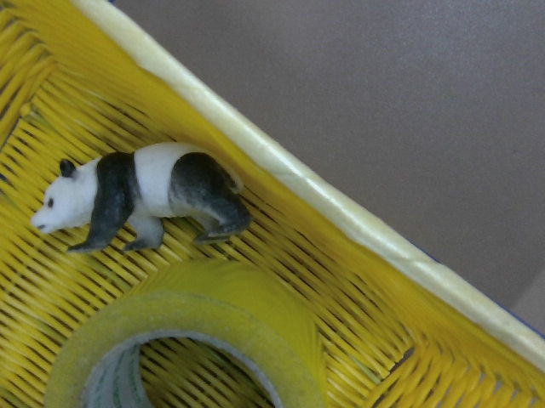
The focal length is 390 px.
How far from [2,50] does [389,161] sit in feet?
0.58

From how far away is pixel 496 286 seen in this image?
0.20 metres

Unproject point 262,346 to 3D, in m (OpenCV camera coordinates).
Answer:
(-0.004, 0.051, 0.140)

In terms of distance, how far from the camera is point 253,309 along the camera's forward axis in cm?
14.5

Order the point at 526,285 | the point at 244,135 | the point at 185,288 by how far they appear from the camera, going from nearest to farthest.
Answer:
the point at 244,135
the point at 185,288
the point at 526,285

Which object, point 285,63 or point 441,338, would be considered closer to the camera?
point 441,338

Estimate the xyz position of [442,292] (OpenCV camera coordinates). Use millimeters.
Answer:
(52, 28, 121)

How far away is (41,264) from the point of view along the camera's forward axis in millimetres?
194

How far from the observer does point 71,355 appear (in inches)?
5.82

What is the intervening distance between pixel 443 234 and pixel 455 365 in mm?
61

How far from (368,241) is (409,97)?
0.10 m

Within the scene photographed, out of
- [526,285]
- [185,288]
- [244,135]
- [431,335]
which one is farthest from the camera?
[526,285]

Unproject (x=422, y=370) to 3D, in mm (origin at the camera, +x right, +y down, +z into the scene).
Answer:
(67, 75, 176)

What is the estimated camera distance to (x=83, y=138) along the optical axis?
0.610ft

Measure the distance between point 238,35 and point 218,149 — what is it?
6.9 cm

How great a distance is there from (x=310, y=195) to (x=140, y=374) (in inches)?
5.63

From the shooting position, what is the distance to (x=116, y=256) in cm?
19.2

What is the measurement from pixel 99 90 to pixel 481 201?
0.616ft

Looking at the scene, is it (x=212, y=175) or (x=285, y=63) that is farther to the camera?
(x=285, y=63)

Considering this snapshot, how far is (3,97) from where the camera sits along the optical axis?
174 millimetres

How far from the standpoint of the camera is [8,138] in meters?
0.19

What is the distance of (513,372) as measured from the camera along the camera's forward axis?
5.44 inches

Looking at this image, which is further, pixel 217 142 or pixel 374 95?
pixel 374 95
